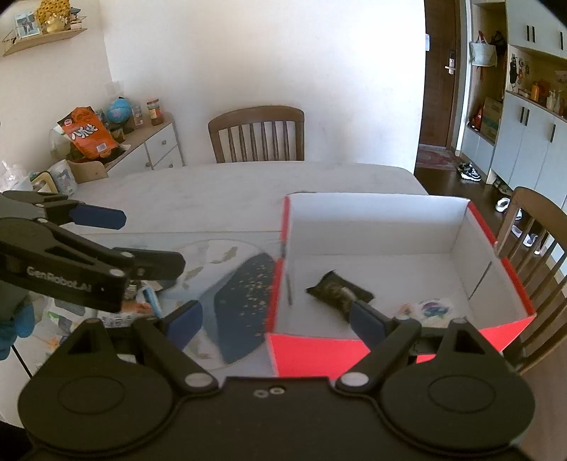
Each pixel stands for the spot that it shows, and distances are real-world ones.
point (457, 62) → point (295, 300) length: 318 cm
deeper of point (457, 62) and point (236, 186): point (457, 62)
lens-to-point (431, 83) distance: 211 cm
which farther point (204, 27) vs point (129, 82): point (129, 82)
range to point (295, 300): 35 cm
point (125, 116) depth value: 112 cm
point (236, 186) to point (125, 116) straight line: 102 cm
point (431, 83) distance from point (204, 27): 247 cm
